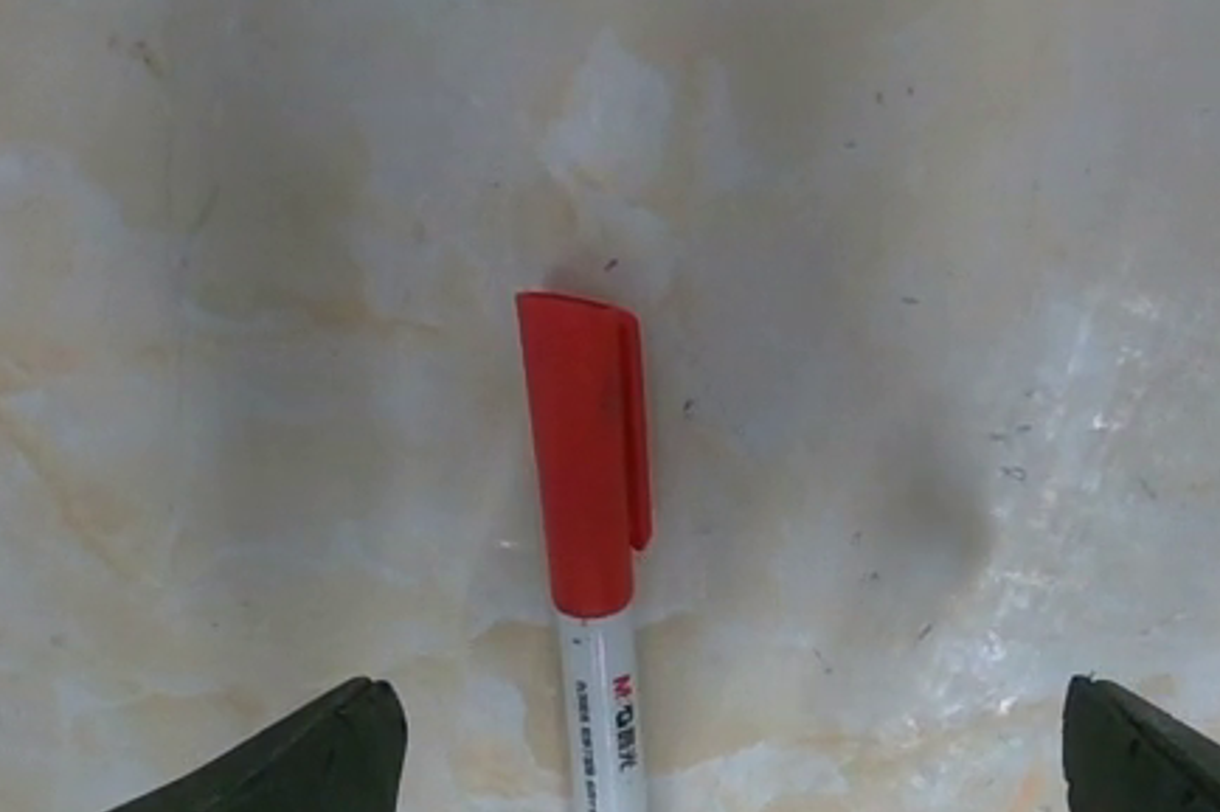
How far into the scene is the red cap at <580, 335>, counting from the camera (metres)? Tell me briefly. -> The red cap at <580, 335> lies at roughly 0.145 m from the camera.
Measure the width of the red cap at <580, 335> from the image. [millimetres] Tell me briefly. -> The width of the red cap at <580, 335> is 14 mm.
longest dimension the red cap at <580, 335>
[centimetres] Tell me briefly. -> The real-world length of the red cap at <580, 335> comes to approximately 4.0 cm.
